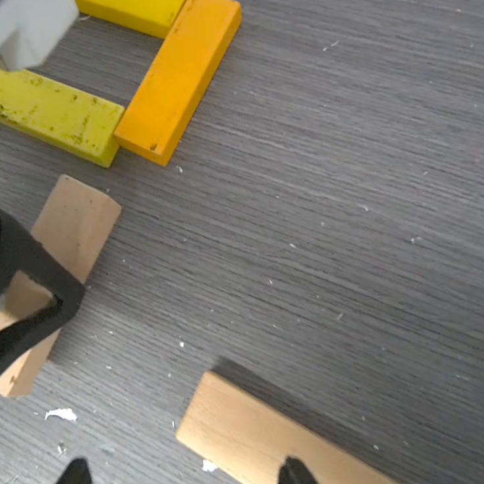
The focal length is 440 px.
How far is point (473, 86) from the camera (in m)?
0.21
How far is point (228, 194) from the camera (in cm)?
22.5
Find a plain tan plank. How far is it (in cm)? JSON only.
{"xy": [235, 430], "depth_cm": 18.0}
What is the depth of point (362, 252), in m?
0.20
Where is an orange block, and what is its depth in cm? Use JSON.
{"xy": [152, 124], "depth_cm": 22.8}
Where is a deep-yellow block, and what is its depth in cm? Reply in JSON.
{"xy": [39, 105], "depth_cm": 24.5}
